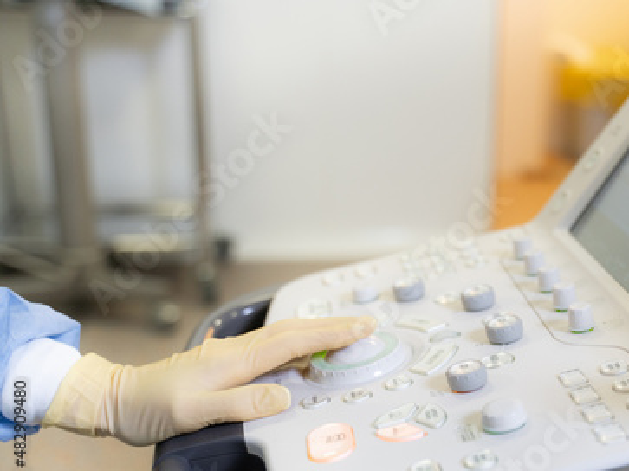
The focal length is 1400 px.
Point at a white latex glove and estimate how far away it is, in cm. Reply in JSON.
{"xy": [194, 383], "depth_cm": 81.2}
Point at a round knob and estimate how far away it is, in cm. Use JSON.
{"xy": [357, 361], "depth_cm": 82.2}
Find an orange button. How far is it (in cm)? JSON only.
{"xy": [401, 433], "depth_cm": 74.1}
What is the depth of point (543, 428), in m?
0.727
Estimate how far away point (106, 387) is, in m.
0.851
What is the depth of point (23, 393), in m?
0.840
